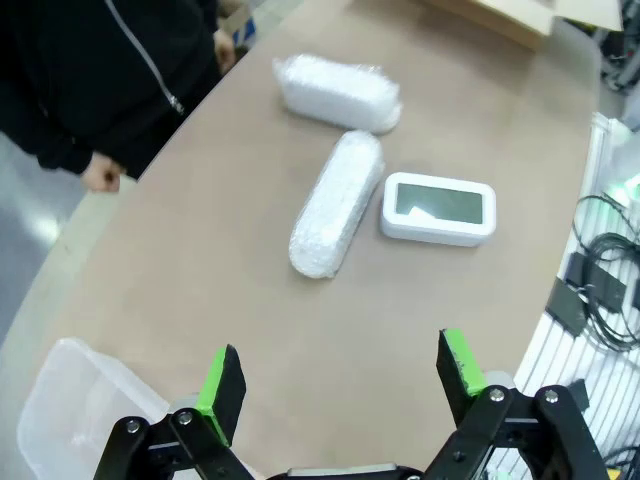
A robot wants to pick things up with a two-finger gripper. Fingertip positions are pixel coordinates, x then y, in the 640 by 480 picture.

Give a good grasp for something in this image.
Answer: [[308, 191], [367, 215]]

